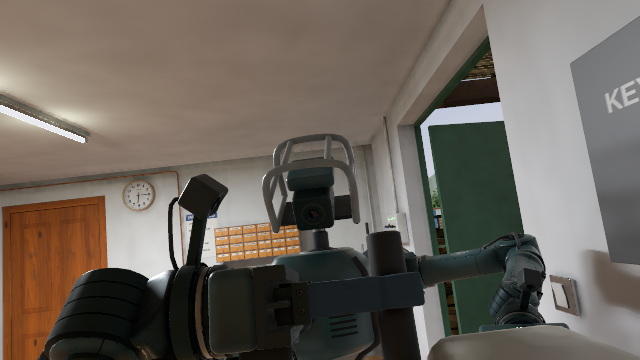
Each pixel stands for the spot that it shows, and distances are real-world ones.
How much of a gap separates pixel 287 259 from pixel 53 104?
5.978 ft

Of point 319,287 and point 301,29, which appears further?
point 301,29

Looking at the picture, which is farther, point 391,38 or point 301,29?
point 391,38

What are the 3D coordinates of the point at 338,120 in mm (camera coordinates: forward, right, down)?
(2863, 135, -434)

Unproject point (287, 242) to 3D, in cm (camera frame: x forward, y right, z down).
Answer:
(349.7, -28.9, 55.6)

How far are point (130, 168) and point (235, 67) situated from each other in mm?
2358

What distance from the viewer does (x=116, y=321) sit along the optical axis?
0.255 m

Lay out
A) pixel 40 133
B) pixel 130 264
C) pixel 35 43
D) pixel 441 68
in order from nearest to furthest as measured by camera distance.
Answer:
pixel 35 43
pixel 441 68
pixel 40 133
pixel 130 264

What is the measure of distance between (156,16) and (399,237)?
137.0 centimetres

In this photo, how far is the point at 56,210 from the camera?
373.2 centimetres

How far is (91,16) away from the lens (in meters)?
1.307

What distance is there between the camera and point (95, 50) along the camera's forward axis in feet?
4.998

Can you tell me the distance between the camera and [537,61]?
96.7 cm

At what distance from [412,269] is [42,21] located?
55.54 inches

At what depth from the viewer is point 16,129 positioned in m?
2.295

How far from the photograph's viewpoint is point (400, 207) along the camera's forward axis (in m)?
2.778

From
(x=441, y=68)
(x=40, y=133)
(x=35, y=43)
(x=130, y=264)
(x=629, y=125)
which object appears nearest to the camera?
(x=629, y=125)

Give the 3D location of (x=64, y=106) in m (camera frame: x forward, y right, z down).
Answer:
(2.036, -1.324, -0.381)

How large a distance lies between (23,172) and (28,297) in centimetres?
118.1

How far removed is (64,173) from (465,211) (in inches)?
135.07

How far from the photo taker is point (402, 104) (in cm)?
238.5

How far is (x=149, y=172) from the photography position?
3764mm

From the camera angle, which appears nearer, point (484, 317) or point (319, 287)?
point (319, 287)
